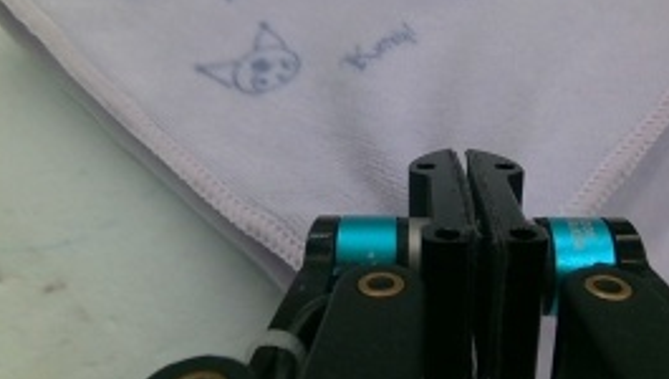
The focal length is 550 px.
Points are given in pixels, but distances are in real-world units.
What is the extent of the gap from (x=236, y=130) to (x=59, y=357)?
0.069 m

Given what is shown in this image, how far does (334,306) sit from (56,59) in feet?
0.456

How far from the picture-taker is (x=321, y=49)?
0.577ft

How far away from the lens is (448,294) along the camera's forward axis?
0.261 feet

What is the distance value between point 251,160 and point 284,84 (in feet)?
0.108

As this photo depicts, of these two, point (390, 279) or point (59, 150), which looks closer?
point (390, 279)

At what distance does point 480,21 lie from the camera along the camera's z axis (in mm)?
181

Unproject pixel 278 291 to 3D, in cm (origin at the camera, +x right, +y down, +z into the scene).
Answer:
(-1.3, 2.4, 13.3)

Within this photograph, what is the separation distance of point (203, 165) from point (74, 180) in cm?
4.1

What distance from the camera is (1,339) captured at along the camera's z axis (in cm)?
13.8

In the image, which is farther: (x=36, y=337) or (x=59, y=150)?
(x=59, y=150)

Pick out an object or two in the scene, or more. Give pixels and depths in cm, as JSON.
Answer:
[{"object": "stitched hem", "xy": [251, 216], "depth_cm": 12.4}]

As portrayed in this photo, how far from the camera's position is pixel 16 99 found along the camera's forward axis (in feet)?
0.572

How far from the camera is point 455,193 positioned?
0.092m

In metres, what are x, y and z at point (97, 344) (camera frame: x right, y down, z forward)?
(-0.054, 0.036, 0.136)

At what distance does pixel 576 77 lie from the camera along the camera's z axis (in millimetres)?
166

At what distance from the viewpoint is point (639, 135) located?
14.8cm

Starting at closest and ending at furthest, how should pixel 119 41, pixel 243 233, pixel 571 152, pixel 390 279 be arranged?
pixel 390 279 < pixel 243 233 < pixel 571 152 < pixel 119 41
